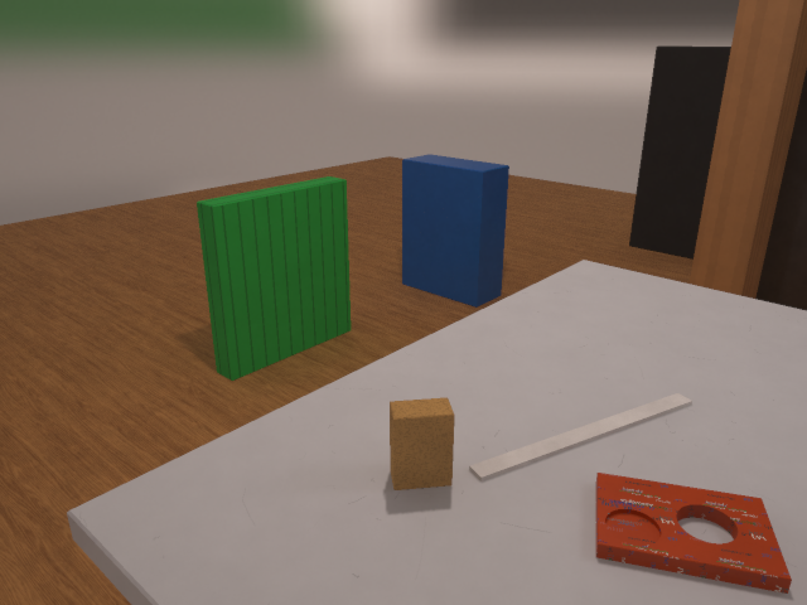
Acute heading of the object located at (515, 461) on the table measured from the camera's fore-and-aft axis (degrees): 61
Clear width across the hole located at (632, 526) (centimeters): 3.8
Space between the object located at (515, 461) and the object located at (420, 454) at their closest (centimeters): 1.8
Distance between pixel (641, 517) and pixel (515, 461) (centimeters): 10.9
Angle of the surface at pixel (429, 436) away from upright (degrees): 0
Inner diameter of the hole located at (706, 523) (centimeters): 4.1
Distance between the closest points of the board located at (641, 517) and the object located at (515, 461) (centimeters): 4.7
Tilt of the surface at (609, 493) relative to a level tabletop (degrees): 0
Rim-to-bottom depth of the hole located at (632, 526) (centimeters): 0.4
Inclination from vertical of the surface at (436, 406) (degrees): 90
